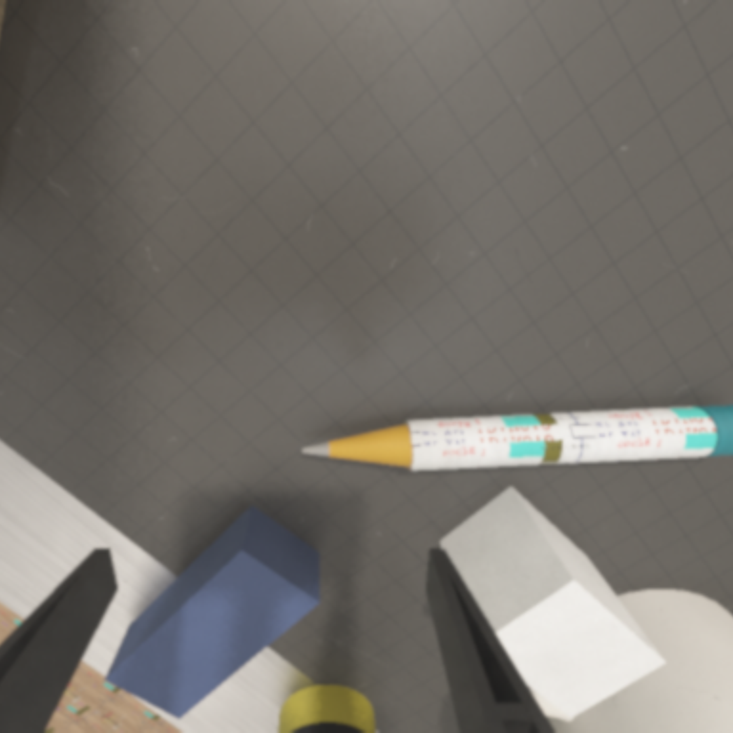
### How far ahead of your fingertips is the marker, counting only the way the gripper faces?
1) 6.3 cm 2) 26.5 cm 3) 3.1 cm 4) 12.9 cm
1

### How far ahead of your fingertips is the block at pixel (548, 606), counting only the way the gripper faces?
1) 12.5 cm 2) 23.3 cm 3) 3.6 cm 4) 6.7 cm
3

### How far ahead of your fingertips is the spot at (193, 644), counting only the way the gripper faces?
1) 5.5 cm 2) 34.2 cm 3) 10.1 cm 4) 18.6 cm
1

